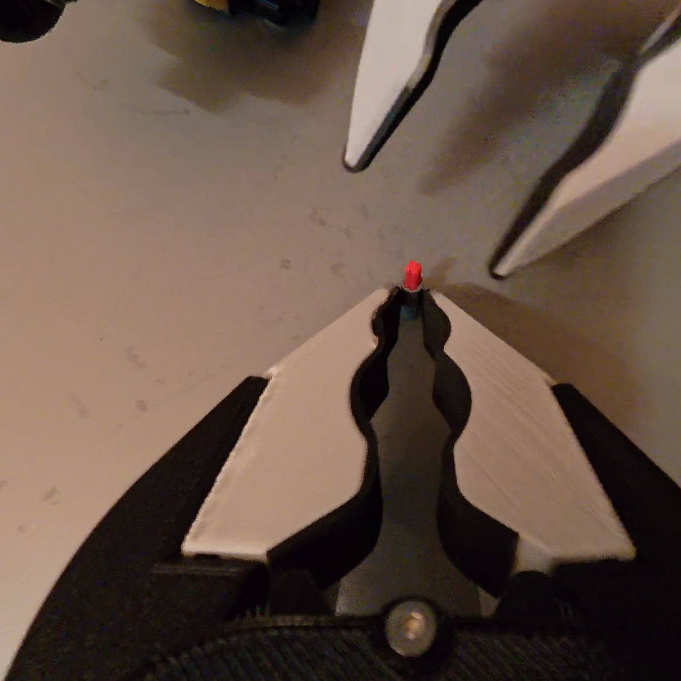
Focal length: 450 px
Work out which of the tiny red pin @ (x=412, y=274) and the spot at pixel (x=399, y=74) is closer to the camera.
The spot at pixel (x=399, y=74)
Work out which of the grey table @ (x=113, y=238) and the spot at pixel (x=483, y=17) is closer to the camera.
The grey table @ (x=113, y=238)
Work out which of the spot at pixel (x=46, y=490) and the spot at pixel (x=294, y=469) is closer to the camera.
The spot at pixel (x=294, y=469)
Work out which of the spot at pixel (x=87, y=92) and the spot at pixel (x=381, y=666) is closer to the camera.
The spot at pixel (x=381, y=666)
Determine whether the spot at pixel (x=503, y=481) is located at a distance greater than 100 mm from the camera. (Y/N)
N
